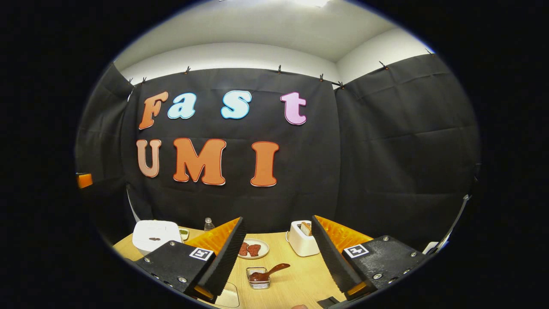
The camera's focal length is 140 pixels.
the small bottle near (x=209, y=224) distance from lens ... 53.6 cm
estimated depth of the white toaster near (x=301, y=243) ... 50.2 cm
the plate near (x=263, y=249) z distance from camera ... 56.7 cm
point (x=209, y=87) z distance from camera ... 77.3 cm
nearer item, point (x=336, y=70) vs point (x=354, y=109) ... Point (x=354, y=109)
